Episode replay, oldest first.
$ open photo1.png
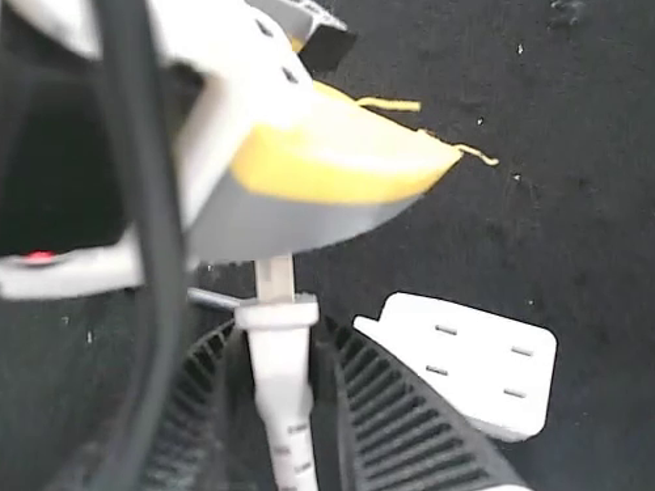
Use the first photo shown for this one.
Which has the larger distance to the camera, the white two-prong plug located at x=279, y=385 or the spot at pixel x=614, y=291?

the spot at pixel x=614, y=291

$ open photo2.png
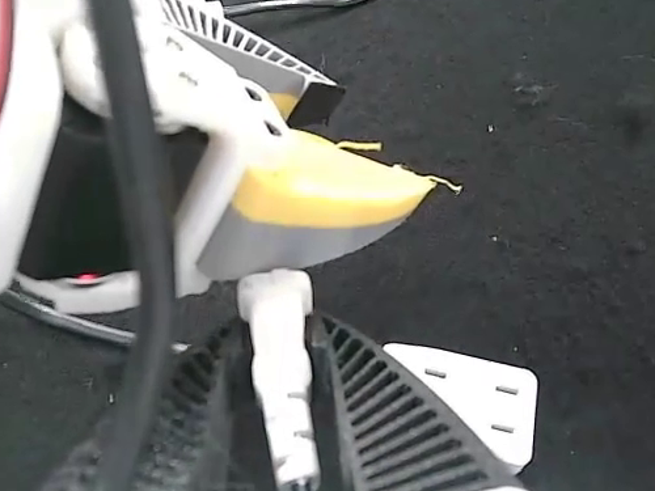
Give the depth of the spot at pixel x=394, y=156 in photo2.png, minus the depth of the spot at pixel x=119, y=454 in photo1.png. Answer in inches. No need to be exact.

7 inches

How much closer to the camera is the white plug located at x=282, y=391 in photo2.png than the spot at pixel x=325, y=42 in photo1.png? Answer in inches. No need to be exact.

1 inch

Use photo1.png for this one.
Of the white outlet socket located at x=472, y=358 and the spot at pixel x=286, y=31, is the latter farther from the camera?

nope

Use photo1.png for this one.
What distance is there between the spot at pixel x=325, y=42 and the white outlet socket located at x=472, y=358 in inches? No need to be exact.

4 inches

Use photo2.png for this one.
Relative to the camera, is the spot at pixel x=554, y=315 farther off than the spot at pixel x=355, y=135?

nope

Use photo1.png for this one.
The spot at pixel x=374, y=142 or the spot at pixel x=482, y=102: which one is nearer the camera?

the spot at pixel x=374, y=142

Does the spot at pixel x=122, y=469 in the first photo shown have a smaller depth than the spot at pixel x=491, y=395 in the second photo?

yep

